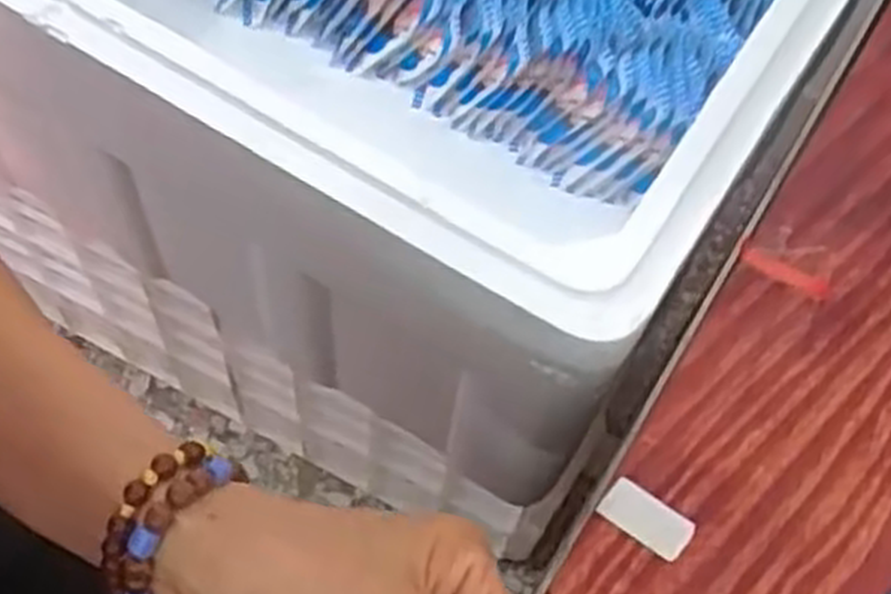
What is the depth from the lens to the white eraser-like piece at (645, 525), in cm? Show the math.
Opposite edges: (604, 493), (686, 549)
Real span across the line of sight ≈ 3.6 cm
Span in pixels = sqrt((686 - 604)^2 + (549 - 493)^2) = 99 px
Focal length ≈ 1050 px
Distance = focal length * real span / span in pixels = 1050 * 3.6 / 99 = 38.2 cm
